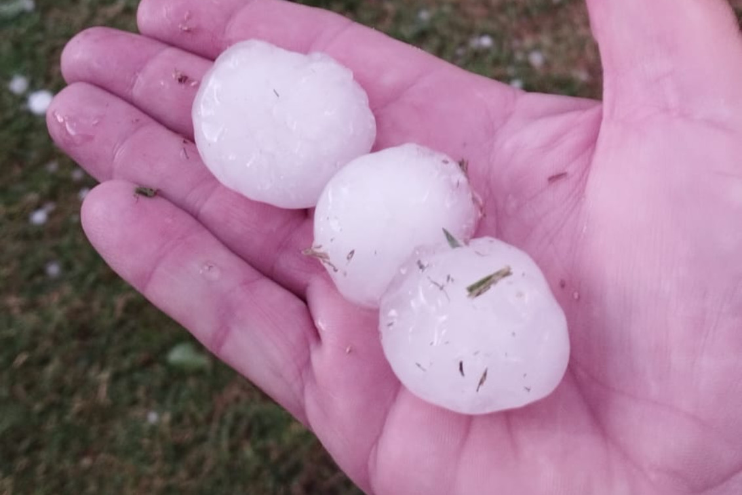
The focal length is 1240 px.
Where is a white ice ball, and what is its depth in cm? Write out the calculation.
Pixel: (474, 328)
Endpoints: (387, 292), (566, 365)
Apparent size = √((566 - 387)² + (365 - 292)²) = 193 px
Actual size ≈ 4.4 cm
Depth = focal length × actual size / apparent size = 1240 × 4.4 / 193 = 28.3 cm
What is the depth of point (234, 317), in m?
0.32
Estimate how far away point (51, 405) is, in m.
0.38
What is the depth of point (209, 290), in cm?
31.5
